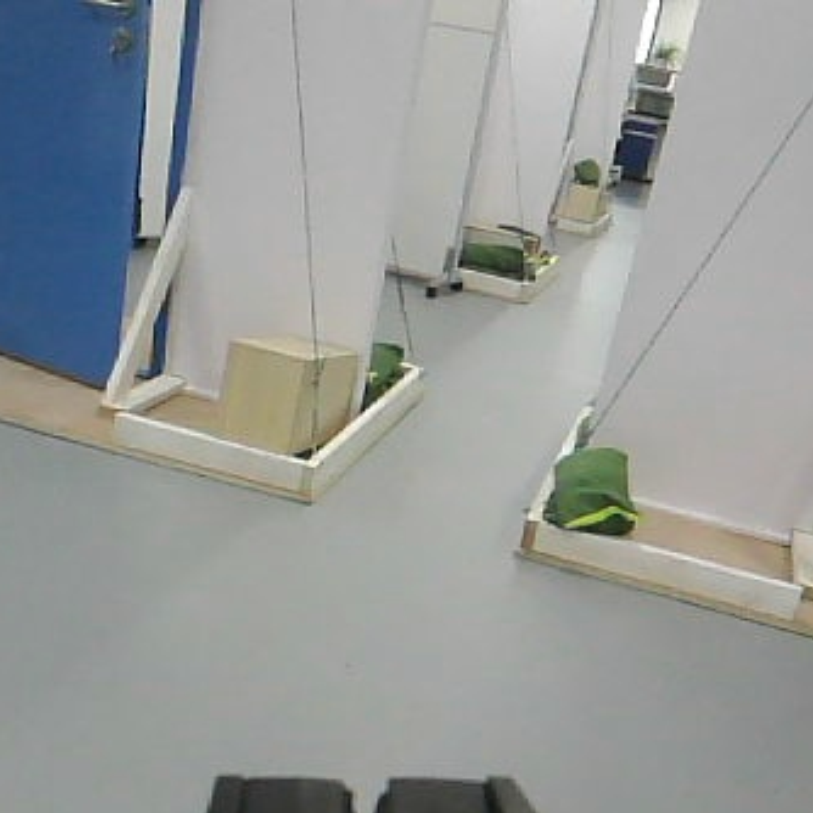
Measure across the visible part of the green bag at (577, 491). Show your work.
True size ≈ 17.1 cm
Opposite edges: (551, 491), (626, 491)
Size in the image = 626 - 551 = 75 px
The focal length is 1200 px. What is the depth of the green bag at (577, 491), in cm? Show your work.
Depth = focal length * true size / size in the image = 1200 * 17.1 / 75 = 273.6 cm
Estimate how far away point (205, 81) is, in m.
3.133
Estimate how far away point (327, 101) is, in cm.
304.8
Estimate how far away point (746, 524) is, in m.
3.157
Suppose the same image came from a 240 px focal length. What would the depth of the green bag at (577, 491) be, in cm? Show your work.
Depth = focal length * true size / size in the image = 240 * 17.1 / 75 = 54.7 cm
